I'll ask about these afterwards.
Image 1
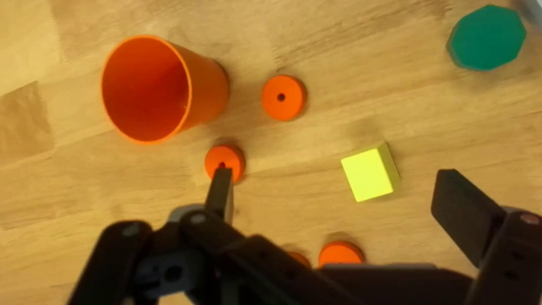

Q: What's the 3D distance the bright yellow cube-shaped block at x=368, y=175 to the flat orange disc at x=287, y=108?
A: Approximately 83 millimeters.
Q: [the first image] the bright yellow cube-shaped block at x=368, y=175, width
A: Approximately 39 millimeters.
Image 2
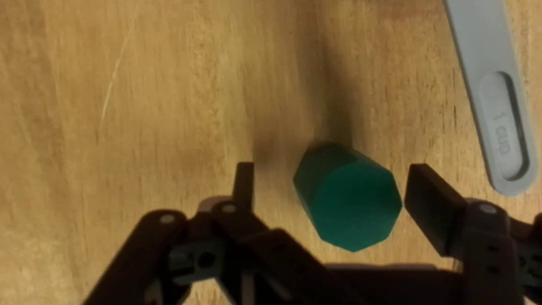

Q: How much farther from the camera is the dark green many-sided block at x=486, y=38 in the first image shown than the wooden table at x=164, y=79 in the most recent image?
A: 51 millimeters.
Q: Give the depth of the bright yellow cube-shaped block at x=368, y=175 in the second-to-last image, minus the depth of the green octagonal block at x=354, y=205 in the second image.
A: 121 millimeters.
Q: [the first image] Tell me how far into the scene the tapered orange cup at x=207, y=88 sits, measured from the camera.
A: Approximately 278 millimeters.
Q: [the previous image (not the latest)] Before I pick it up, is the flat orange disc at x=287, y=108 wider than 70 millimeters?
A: No.
